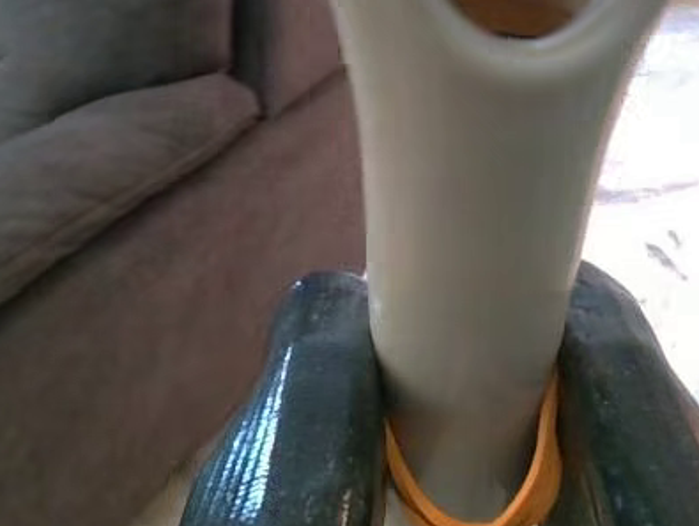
Let me know the depth of point [512, 298]. (in millimetres) No need to be exact.

65 mm

Which is nearer to us in this shot, point [230, 105] or point [427, 225]?

Point [427, 225]

Point [165, 390] — depth? (in millimetres) No need to be exact.

879 mm

Check which of point [276, 84] and point [376, 270] is farther from the camera.

Point [276, 84]

At what distance from the camera does point [432, 358] appear? (in millimetres) No need to be exact.

70 mm

